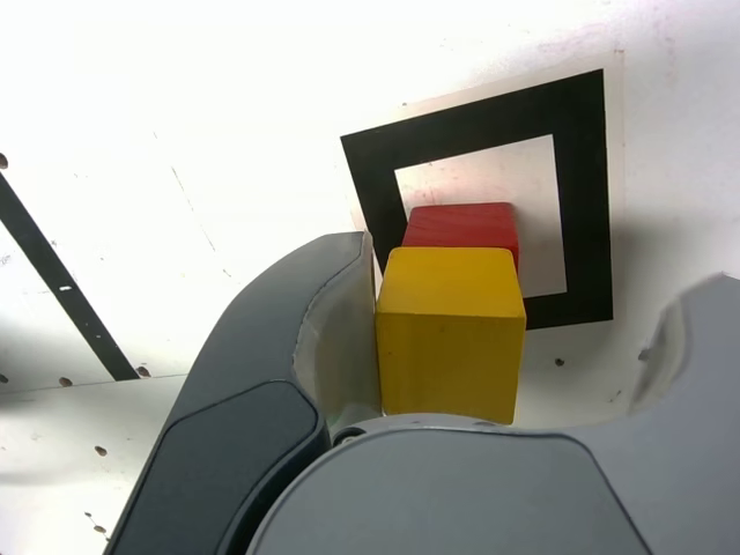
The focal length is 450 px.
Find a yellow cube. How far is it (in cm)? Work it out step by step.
Pixel: (448, 328)
Endpoints: (376, 324), (523, 337)
Span in pixels = sqrt((523 - 376)**2 + (337 - 324)**2) = 148 px
Real span ~ 3.9 cm
Depth = focal length * real span / span in pixels = 450 * 3.9 / 148 = 11.9 cm
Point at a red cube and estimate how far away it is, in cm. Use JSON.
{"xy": [463, 223], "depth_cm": 17.0}
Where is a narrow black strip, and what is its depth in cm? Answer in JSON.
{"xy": [58, 282], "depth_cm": 25.0}
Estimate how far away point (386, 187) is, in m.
0.190
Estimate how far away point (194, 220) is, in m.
0.214
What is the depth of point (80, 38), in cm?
18.1
